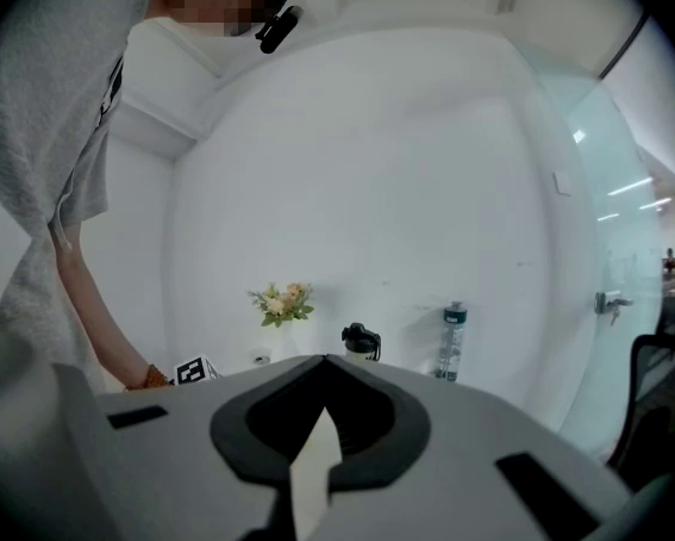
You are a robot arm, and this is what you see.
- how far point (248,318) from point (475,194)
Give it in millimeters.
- Approx. 1045 millimeters
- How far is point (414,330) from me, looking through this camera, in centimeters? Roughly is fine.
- Approx. 57 centimeters
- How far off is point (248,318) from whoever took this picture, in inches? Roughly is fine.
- Approx. 30 inches
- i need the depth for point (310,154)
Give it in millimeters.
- Approx. 673 millimeters
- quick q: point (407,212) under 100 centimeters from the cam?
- Yes
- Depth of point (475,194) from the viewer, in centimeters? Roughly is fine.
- Approx. 51 centimeters
